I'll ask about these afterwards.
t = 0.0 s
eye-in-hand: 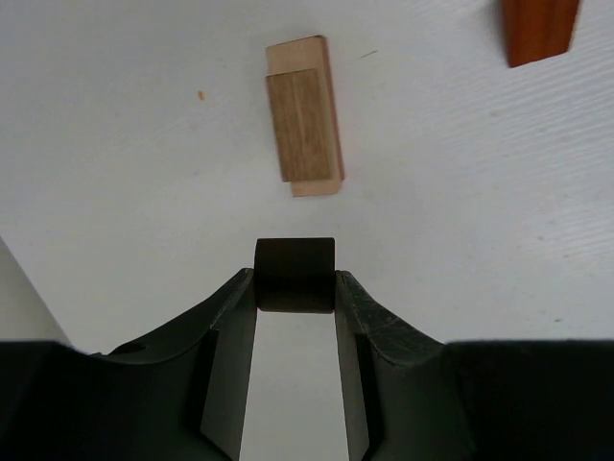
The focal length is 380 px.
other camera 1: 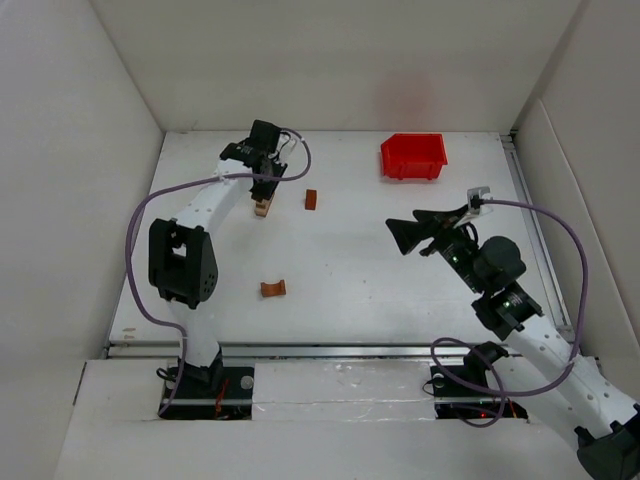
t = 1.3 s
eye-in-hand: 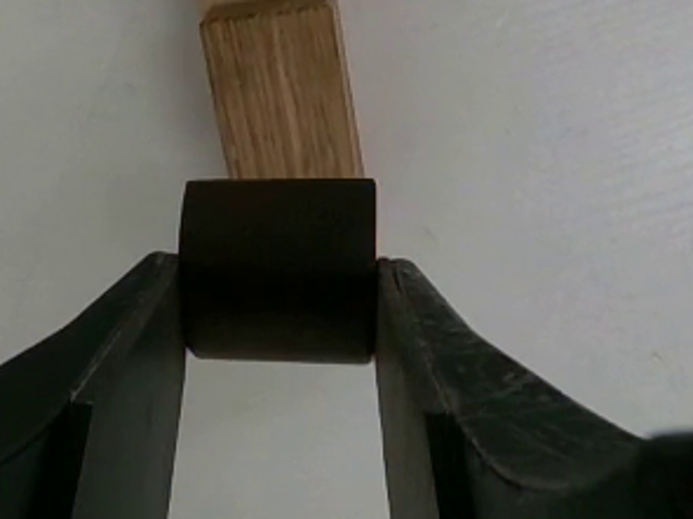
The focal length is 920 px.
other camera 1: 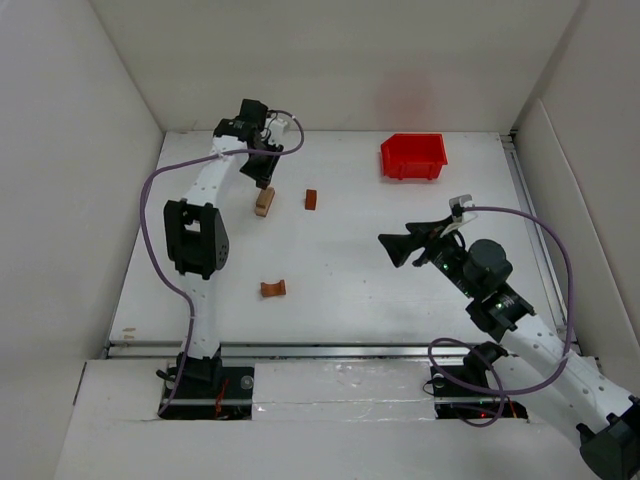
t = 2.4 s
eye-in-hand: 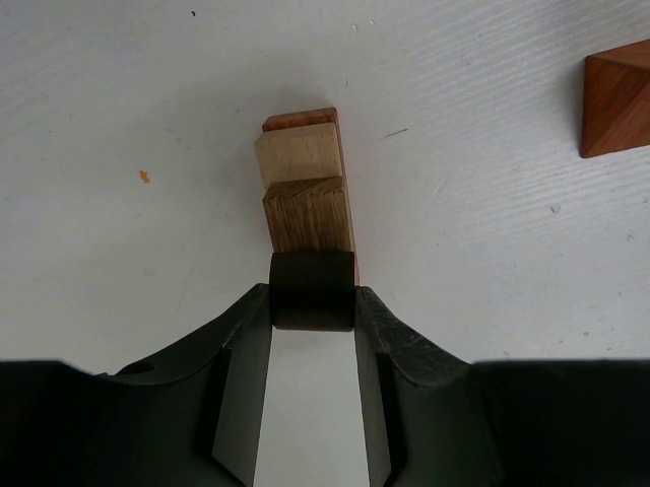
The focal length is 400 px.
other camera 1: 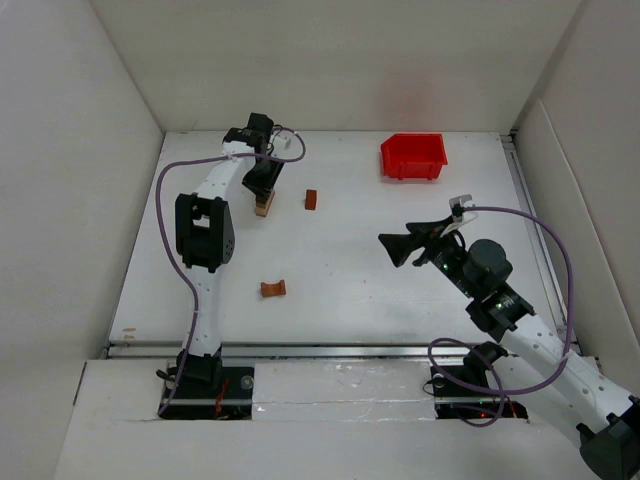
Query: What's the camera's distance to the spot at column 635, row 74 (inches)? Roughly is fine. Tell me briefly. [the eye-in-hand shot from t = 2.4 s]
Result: 5 in from the camera.
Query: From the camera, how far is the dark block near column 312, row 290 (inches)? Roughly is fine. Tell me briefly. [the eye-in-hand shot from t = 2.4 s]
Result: Close to 6 in.
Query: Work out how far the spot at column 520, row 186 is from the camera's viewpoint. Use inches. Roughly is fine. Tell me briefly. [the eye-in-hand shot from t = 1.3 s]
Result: The depth is 10 in.
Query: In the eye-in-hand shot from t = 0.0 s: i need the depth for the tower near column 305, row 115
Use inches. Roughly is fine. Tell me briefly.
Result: Somewhere near 8 in.
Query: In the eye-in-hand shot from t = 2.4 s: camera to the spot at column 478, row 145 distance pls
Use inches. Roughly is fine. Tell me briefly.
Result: It's 7 in away.
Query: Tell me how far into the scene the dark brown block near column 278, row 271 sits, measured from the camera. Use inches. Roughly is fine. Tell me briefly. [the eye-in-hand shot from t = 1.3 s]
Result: Somewhere near 5 in.
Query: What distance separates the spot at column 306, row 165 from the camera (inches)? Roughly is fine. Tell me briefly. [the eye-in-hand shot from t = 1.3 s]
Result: 8 in, roughly.
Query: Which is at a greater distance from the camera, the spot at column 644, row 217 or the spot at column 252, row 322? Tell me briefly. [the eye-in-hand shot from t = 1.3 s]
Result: Looks like the spot at column 644, row 217.
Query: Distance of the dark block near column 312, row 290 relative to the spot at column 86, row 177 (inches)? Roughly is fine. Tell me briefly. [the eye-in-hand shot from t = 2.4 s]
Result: Around 5 in, point to point.
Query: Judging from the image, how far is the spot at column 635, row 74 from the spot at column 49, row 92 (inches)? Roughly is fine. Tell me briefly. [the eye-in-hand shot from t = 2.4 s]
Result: 9 in or so.
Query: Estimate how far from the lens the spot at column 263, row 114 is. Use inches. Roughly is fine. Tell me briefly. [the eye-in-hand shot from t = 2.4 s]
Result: Its depth is about 7 in.
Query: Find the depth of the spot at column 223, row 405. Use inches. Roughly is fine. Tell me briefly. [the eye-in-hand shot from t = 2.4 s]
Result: Looks like 3 in.
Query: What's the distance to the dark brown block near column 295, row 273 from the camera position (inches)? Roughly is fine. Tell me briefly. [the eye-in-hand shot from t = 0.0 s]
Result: The camera is 5 in from the dark brown block near column 295, row 273.
